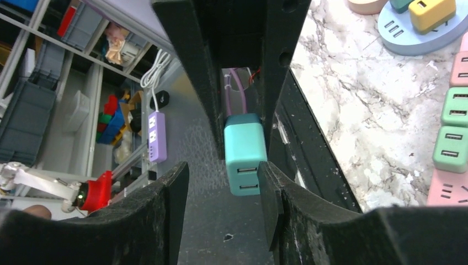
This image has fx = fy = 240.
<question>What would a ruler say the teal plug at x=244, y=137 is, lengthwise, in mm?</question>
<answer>56 mm</answer>
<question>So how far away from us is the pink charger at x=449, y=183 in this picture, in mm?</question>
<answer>263 mm</answer>
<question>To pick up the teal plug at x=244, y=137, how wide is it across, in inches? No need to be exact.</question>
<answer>1 in</answer>
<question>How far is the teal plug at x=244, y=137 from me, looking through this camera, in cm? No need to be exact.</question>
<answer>16 cm</answer>
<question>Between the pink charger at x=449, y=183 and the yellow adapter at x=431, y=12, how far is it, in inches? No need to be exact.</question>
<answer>8 in</answer>
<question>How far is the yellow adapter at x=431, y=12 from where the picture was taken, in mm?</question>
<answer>290 mm</answer>
